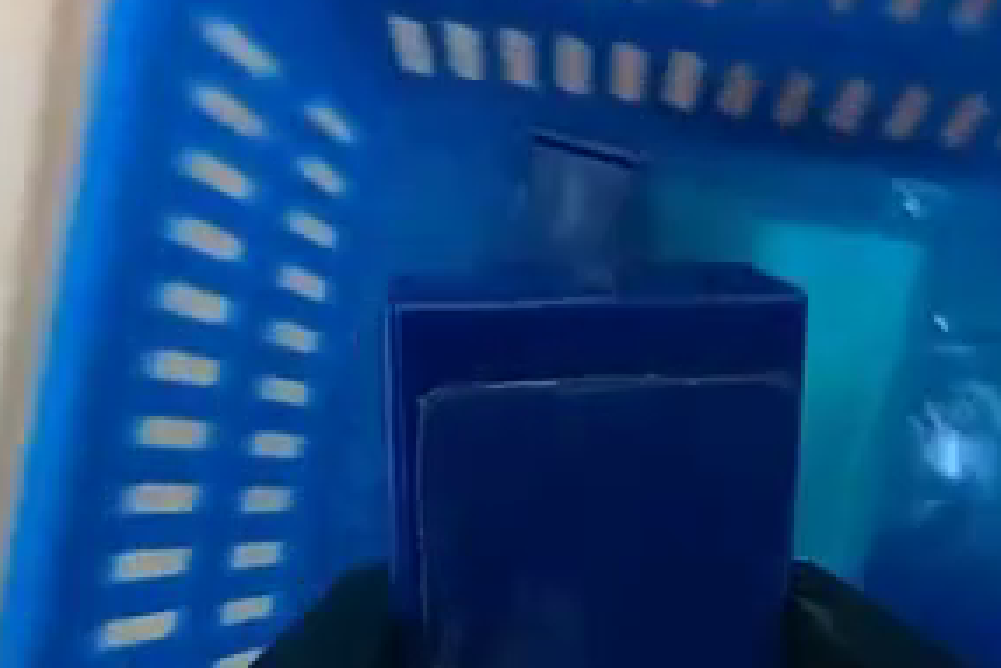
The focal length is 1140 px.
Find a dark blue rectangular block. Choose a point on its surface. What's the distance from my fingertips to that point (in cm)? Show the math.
Where the fingertips would meet: at (587, 610), depth ≈ 11.0 cm
Dark blue rectangular block: at (593, 396), depth ≈ 8.8 cm
Forward = object depth - fingertip depth = 8.8 - 11.0 = -2.2 cm
Right of the fingertips ≈ -0.2 cm
Down from the fingertips ≈ -2.0 cm
Distance = sqrt(forward^2 + right^2 + down^2) = sqrt((-2.2)^2 + (-0.2)^2 + (-2.0)^2) = 3.0 cm
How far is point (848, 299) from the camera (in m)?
0.148
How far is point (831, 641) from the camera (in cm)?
8.6
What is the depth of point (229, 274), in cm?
12.7
